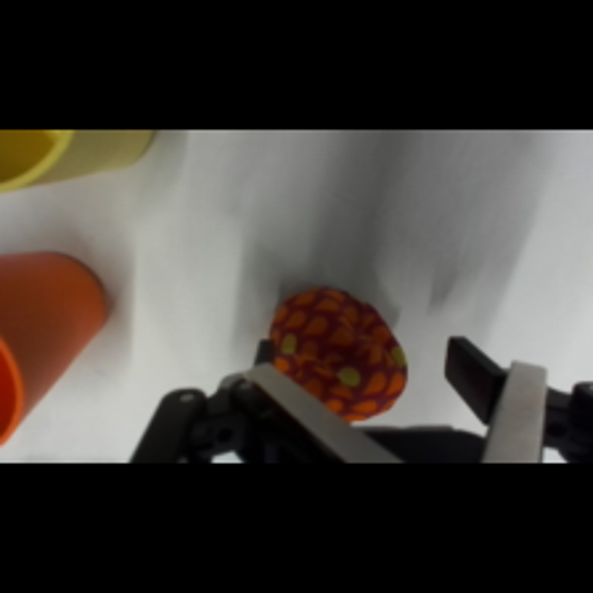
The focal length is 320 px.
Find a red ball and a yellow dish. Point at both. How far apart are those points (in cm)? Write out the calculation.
Red ball: at (337, 350), depth ≈ 13.9 cm
Yellow dish: at (59, 154), depth ≈ 9.2 cm
Gap in the image plane ≈ 10.7 cm
Depth gap = 13.9 − 9.2 = 4.7 cm
Straight-line distance = √(gap in the image plane² + depth gap²) = √(10.7² + 4.7²) = 11.7 cm
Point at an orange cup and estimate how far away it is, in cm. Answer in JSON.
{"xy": [41, 329], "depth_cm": 12.4}
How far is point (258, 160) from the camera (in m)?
0.16
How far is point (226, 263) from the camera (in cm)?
17.8
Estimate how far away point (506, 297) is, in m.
0.19
